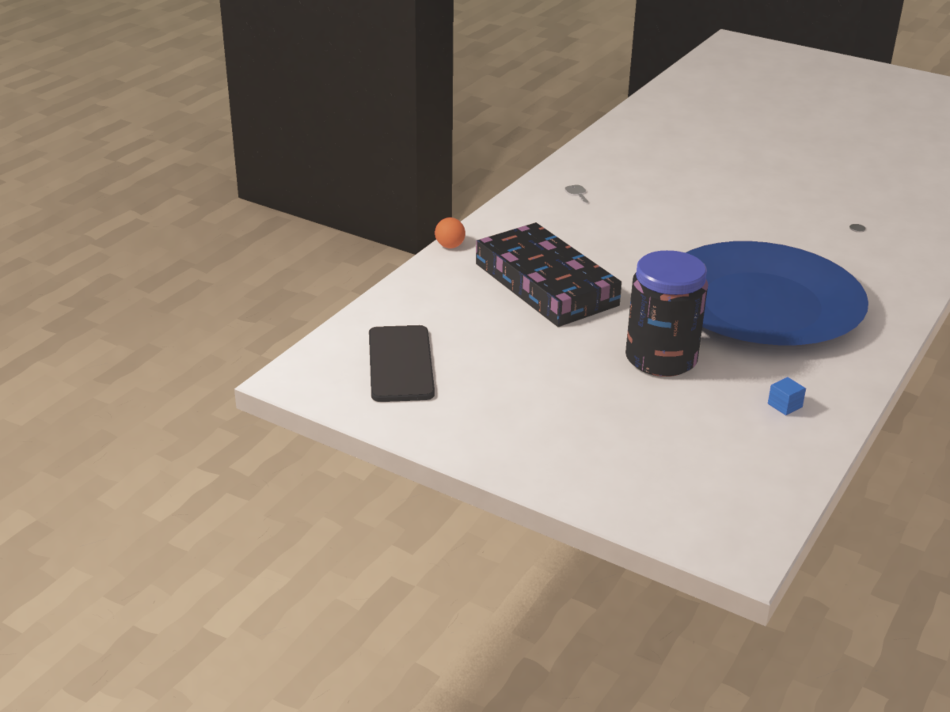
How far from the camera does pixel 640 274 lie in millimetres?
1400

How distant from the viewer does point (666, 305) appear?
1.39m

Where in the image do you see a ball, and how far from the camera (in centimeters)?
(450, 232), 166.1 centimeters

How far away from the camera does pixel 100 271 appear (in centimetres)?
283.0

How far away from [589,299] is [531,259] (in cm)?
10.2

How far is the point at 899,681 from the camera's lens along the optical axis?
188.3cm

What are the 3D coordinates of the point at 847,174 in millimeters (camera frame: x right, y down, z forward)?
(548, -267, 1894)

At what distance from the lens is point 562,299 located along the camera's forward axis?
1.52 meters

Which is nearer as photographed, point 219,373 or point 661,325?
point 661,325

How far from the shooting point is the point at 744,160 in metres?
1.93

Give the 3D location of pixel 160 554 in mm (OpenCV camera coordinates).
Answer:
(-509, 322, 2081)

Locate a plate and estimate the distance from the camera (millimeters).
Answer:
(778, 293), 1597 millimeters

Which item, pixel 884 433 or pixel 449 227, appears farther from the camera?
pixel 884 433

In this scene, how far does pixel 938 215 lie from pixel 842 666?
0.67 meters

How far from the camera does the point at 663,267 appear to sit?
1408mm

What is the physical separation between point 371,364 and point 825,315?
55.2cm

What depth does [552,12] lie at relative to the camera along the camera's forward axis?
14.131ft

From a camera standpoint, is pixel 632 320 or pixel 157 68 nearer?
pixel 632 320

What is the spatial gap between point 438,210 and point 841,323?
5.008 ft
